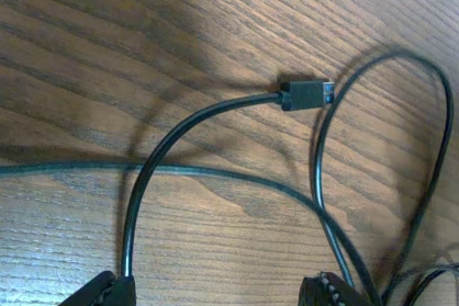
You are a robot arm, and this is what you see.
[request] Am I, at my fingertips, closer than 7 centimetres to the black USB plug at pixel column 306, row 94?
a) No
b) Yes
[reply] a
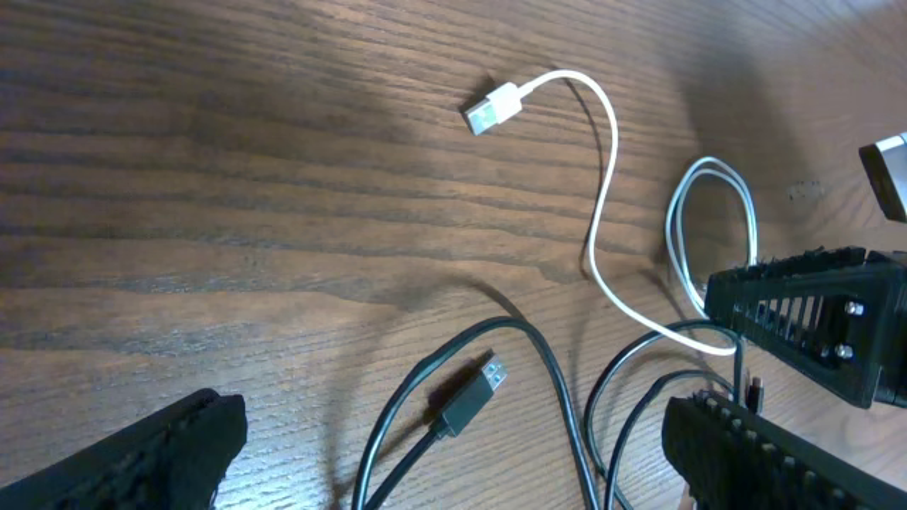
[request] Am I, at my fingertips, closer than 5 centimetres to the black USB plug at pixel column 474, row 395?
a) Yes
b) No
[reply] b
